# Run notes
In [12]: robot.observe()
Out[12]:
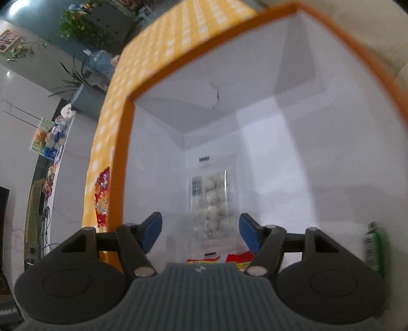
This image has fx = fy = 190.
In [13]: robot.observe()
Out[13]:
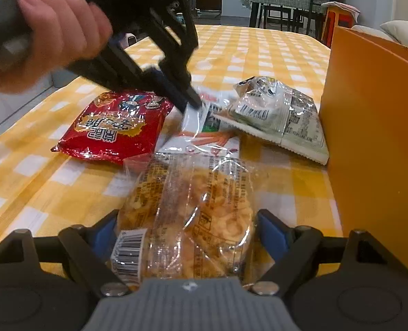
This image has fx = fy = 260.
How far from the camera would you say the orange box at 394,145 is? Looking through the camera, the orange box at 394,145 is about 103mm away.
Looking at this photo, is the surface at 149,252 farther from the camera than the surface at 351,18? No
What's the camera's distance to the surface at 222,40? The surface at 222,40 is at a depth of 644mm.
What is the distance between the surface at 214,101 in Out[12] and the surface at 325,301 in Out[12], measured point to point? The surface at 214,101 in Out[12] and the surface at 325,301 in Out[12] sit about 228mm from each other.
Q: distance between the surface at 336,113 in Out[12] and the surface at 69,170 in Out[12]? The straight-line distance between the surface at 336,113 in Out[12] and the surface at 69,170 in Out[12] is 1676mm.
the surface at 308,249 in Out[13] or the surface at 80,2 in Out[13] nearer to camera Checking the surface at 308,249 in Out[13] against the surface at 80,2 in Out[13], the one with less depth is the surface at 308,249 in Out[13].
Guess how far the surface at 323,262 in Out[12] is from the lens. The surface at 323,262 in Out[12] sits 55mm from the camera.
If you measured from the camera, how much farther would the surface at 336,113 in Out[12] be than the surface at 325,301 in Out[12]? Compared with the surface at 325,301 in Out[12], the surface at 336,113 in Out[12] is farther from the lens by 127mm.
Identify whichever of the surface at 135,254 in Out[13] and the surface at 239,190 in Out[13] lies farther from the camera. Of the surface at 135,254 in Out[13] and the surface at 239,190 in Out[13], the camera is farther from the surface at 239,190 in Out[13].
